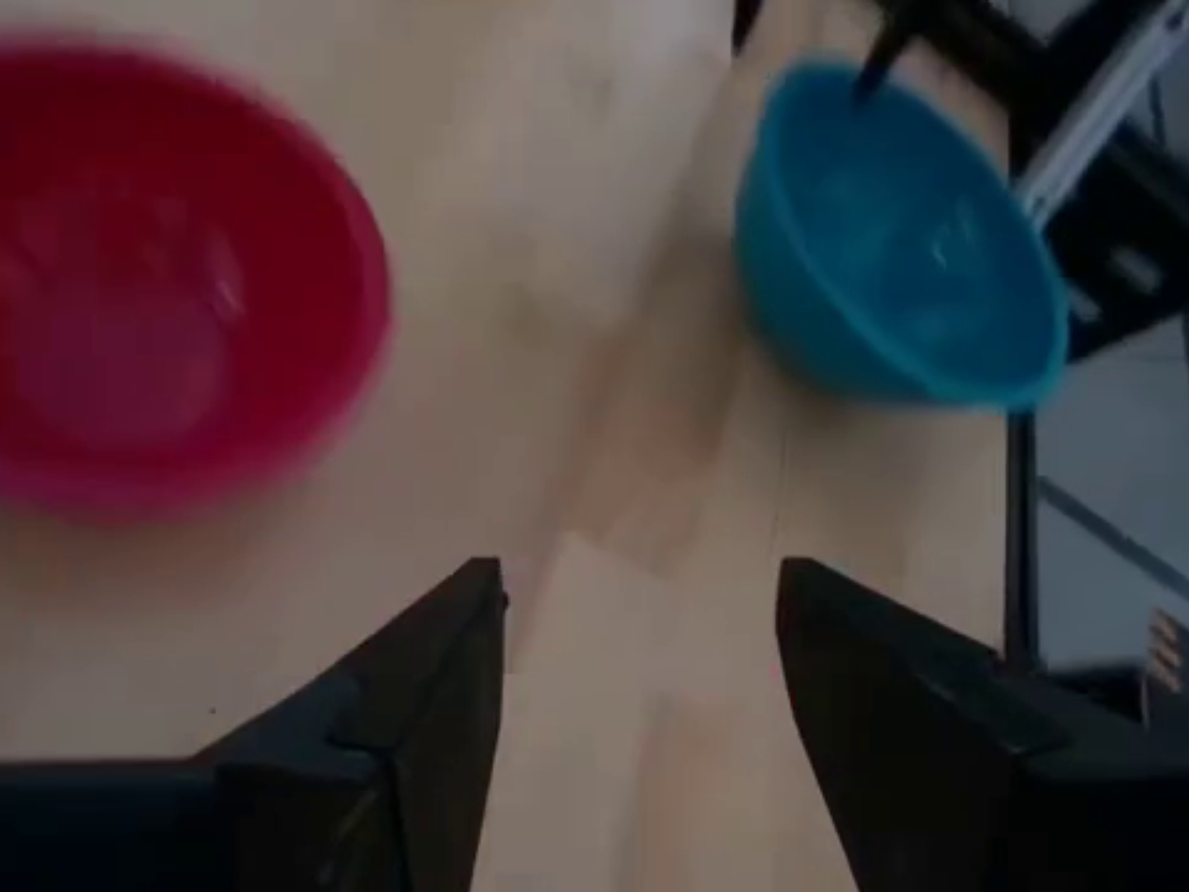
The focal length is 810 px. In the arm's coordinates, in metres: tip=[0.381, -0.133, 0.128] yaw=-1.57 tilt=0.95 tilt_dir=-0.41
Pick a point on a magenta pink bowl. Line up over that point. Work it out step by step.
Magenta pink bowl: pixel (75, 273)
Where the gripper would land: (374, 732)
Offset right in the image ≈ -0.097 m
Offset up in the image ≈ 0.103 m
Image right, in the arm's axes = (cos(yaw), sin(yaw)) = (cos(-1.57), sin(-1.57)) = (0.001, -1.000)
Image up, in the arm's axes = (-sin(yaw), cos(yaw)) = (1.000, 0.001)
Move = offset right * image right + offset up * image up = -0.097 * (0.001, -1.000) + 0.103 * (1.000, 0.001) = (0.103, 0.097) m
Goal = tip + move = (0.381, -0.133) + (0.103, 0.097) = (0.484, -0.036) m
Length of the move = sqrt(0.103^2 + 0.097^2) = 0.141 m
Lined up to begin with (within 0.02 m)? 0.141 >= 0.02, so no
